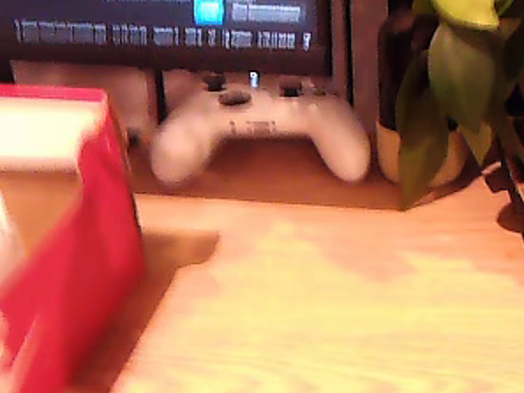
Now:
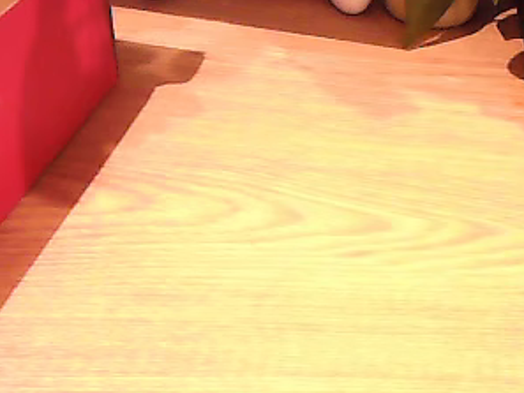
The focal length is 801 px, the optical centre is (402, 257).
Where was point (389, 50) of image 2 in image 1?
[387, 213]
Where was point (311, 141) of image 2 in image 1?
[320, 311]
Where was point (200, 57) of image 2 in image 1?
[216, 237]
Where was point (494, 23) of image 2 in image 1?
[482, 177]
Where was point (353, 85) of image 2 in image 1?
[356, 252]
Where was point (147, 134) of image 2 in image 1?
[171, 318]
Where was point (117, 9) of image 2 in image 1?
[140, 199]
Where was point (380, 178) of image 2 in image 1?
[384, 342]
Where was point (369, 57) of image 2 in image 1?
[369, 222]
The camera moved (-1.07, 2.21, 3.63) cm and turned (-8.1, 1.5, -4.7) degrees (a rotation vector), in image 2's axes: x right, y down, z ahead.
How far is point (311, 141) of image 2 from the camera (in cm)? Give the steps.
Same point in image 1: (320, 311)
Lens distortion: small
Without the rotation = (320, 311) rotated by (8.1, -1.5, 4.7) degrees = (299, 190)
Disparity in y = 190 − 141 = 49 px
Pixels from centre = 190 − 257 = -67 px
Depth = (focal length × move down − pixels from centre × move ahead) ÷ disparity = (801 × 2.21 − (-67) × 3.63) ÷ 49 = (1770.21 − (-243.21)) ÷ 49 = 2013.42 ÷ 49 = 41.1 cm
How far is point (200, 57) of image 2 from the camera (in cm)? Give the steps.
Same point in image 1: (216, 237)
Lens distortion: small
Without the rotation = (216, 237) rotated by (8.1, -1.5, 4.7) degrees = (198, 106)
Disparity in y = 106 − 57 = 49 px
Pixels from centre = 106 − 257 = -151 px
Depth = (focal length × move down − pixels from centre × move ahead) ÷ disparity = (801 × 2.21 − (-151) × 3.63) ÷ 49 = (1770.21 − (-548.13)) ÷ 49 = 2318.34 ÷ 49 = 47.3 cm
